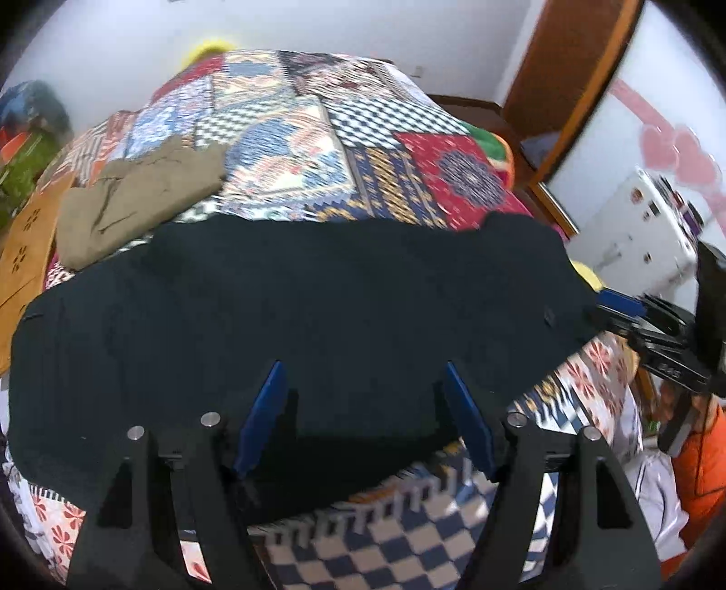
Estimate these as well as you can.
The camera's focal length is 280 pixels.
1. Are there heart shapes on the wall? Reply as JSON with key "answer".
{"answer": "yes"}
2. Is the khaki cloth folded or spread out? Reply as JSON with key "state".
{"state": "folded"}
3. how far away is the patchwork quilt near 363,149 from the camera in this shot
32.9 cm
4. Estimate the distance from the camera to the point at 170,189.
27.4 cm
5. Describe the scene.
A large black cloth lies across a bed with a colourful patchwork cover, and a smaller khaki cloth rests near it on the left. Black gripper jaws with blue pads reach in from the bottom, and another similar gripper is at the right beside someone in orange. A brown door and a pale wall are in the background.
